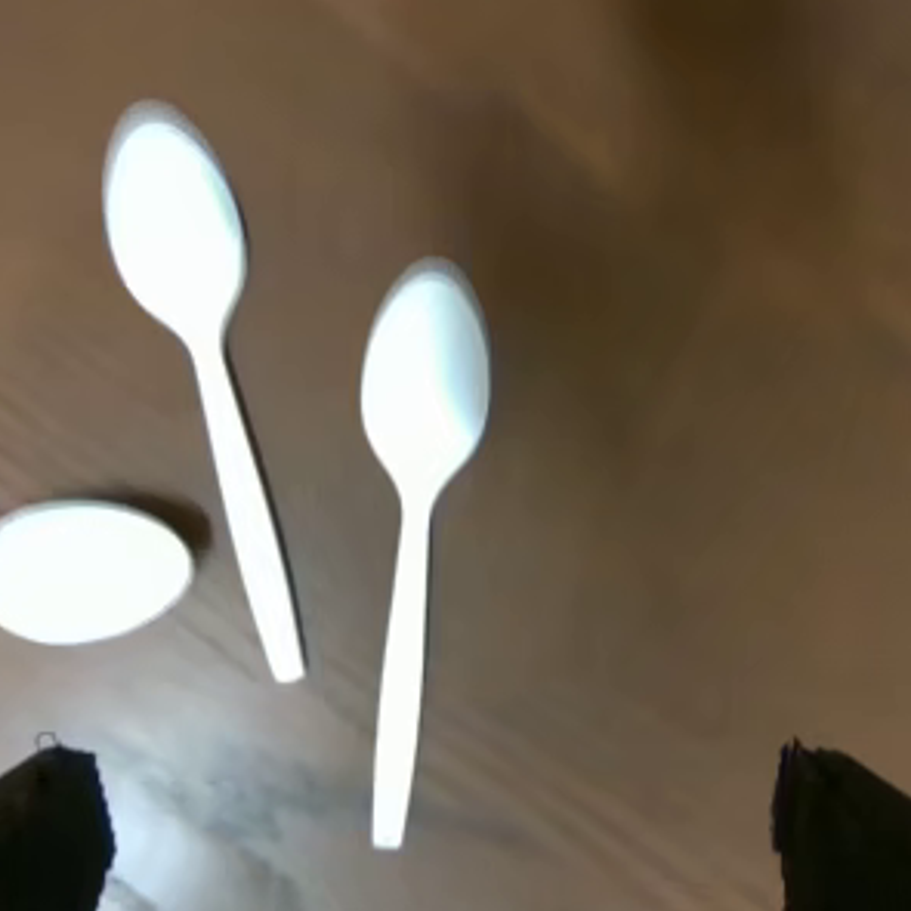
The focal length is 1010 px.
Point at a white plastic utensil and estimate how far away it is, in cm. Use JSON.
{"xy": [75, 569], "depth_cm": 28.3}
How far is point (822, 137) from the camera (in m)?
0.305
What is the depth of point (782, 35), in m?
0.305
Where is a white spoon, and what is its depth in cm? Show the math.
Location: (171, 211)
Opposite edges: (133, 105), (286, 565)
Apparent size = sqrt((286 - 133)^2 + (565 - 105)^2) = 485 px
Physical size ≈ 14.3 cm
Distance from the camera = focal length * physical size / apparent size = 1010 * 14.3 / 485 = 29.8 cm
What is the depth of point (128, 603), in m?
0.282
